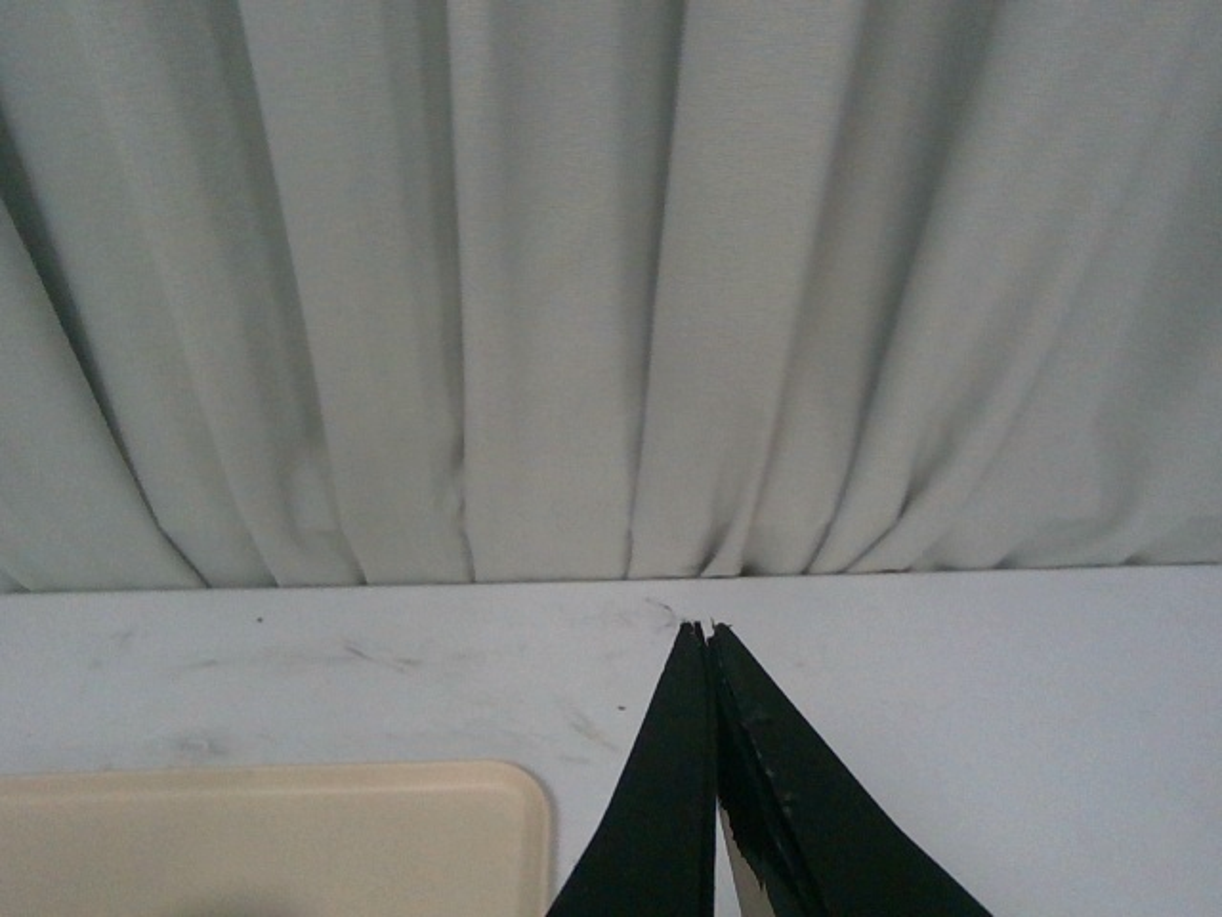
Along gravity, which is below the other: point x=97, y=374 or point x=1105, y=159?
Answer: Point x=97, y=374.
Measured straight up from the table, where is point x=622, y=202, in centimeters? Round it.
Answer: 26 centimetres.
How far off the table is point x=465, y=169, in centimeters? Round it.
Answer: 28 centimetres.
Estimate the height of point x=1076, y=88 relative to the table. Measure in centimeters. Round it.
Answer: 31 centimetres.
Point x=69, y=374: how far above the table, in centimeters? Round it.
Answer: 17 centimetres.
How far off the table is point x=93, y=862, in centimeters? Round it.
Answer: 0 centimetres.
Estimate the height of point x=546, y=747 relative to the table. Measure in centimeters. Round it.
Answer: 0 centimetres.
